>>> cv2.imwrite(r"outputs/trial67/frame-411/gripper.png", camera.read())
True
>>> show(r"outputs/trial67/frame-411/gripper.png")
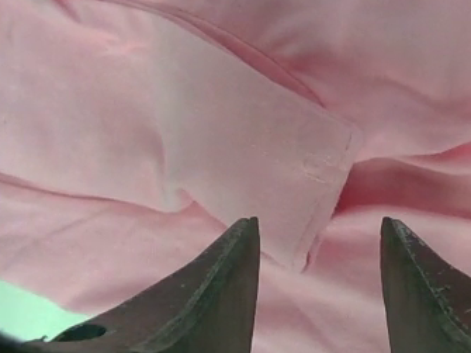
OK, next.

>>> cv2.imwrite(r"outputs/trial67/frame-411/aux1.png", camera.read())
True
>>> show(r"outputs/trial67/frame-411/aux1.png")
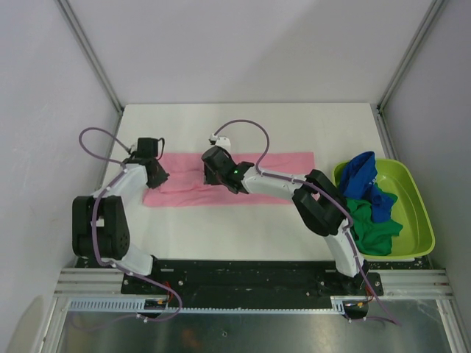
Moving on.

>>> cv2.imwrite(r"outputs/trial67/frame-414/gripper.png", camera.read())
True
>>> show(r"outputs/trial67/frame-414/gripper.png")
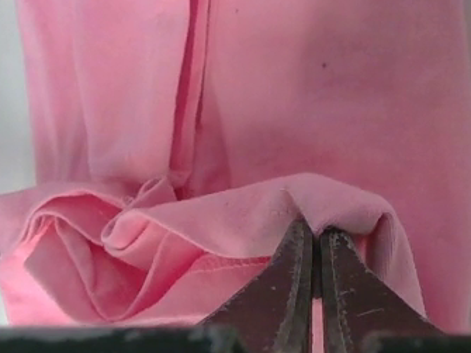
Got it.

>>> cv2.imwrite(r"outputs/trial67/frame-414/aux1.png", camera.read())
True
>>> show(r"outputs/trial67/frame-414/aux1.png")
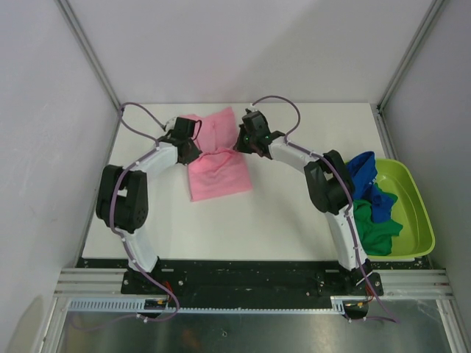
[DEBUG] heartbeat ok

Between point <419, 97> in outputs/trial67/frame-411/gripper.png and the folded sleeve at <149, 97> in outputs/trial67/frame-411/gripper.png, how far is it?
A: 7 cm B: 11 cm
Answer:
B
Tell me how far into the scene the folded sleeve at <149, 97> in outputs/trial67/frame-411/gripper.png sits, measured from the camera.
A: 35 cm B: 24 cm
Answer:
B
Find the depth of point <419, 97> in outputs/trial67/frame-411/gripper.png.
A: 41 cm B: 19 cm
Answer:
B
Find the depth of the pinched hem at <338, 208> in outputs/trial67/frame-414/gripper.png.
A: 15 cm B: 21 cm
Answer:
A
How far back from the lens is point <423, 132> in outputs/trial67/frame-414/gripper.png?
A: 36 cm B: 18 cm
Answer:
B
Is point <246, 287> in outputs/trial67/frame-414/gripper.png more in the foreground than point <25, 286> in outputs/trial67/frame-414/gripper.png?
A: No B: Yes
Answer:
B
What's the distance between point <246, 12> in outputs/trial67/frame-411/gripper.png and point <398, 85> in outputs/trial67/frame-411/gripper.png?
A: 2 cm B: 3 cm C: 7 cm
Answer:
C
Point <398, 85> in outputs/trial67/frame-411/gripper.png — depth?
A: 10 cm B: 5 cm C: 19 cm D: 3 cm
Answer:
C
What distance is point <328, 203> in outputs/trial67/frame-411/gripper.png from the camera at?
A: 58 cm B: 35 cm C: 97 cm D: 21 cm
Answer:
D
